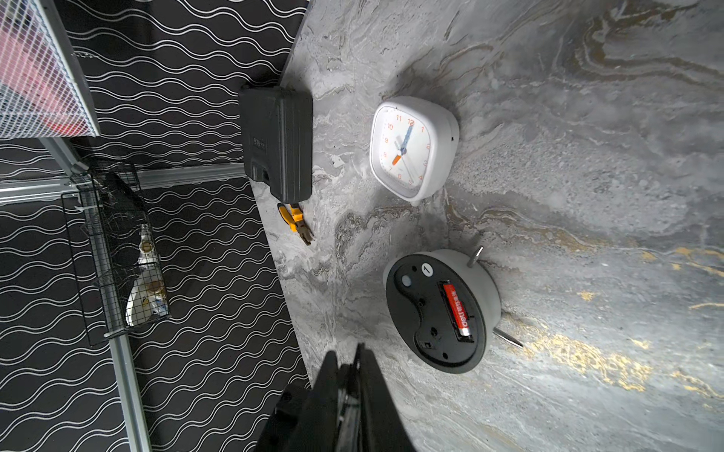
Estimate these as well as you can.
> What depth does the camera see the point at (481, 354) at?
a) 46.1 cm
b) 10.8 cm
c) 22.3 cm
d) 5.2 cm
c
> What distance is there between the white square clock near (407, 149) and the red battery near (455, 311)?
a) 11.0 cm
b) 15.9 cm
b
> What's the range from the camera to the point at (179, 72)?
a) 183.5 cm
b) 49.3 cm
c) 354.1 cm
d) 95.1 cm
b
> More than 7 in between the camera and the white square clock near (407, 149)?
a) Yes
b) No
a
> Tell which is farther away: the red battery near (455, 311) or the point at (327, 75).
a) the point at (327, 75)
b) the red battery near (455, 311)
a
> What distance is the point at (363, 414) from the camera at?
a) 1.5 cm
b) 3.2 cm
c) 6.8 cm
c
